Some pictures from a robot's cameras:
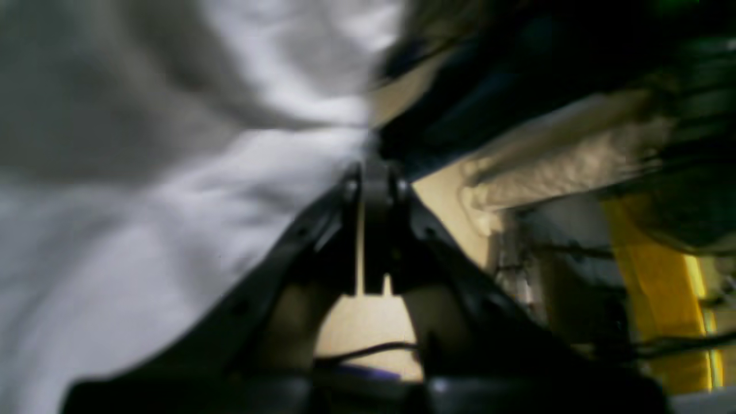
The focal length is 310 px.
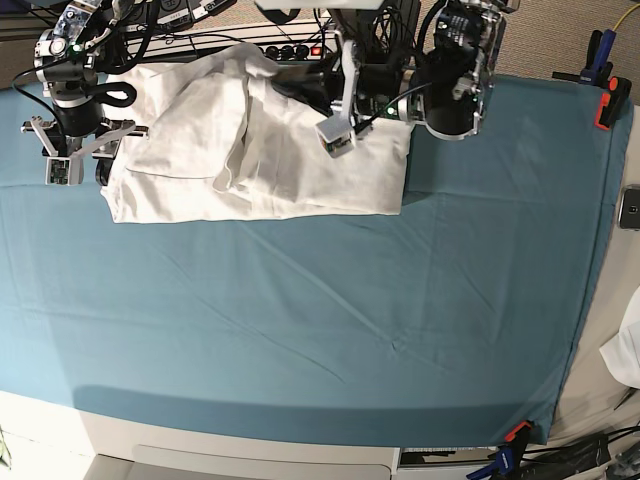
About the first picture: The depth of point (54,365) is 109 millimetres.
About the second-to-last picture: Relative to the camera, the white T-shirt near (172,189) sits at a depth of 149 millimetres.
